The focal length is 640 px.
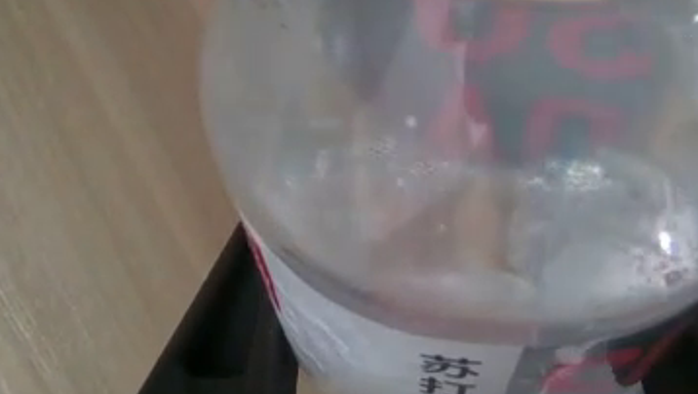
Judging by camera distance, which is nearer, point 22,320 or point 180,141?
point 22,320

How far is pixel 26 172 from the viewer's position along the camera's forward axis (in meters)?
0.378

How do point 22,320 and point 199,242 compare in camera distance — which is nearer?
point 22,320

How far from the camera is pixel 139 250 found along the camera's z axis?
41.6cm

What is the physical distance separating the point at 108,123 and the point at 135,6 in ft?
0.313

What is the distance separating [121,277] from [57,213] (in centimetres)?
5.3

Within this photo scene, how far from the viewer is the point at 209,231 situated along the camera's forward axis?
458mm

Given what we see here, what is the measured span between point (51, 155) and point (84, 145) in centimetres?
2.2

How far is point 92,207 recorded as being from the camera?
1.315 feet

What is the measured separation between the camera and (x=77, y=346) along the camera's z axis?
0.374 metres

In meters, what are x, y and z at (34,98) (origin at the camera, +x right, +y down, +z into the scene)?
(-0.186, -0.058, 0.393)

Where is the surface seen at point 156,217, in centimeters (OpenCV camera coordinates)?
(-12.5, 1.4, 43.0)

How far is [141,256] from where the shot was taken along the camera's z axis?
1.363 ft

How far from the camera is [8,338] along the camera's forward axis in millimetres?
349

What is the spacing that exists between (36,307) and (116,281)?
48mm

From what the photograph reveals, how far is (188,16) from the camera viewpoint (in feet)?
1.615
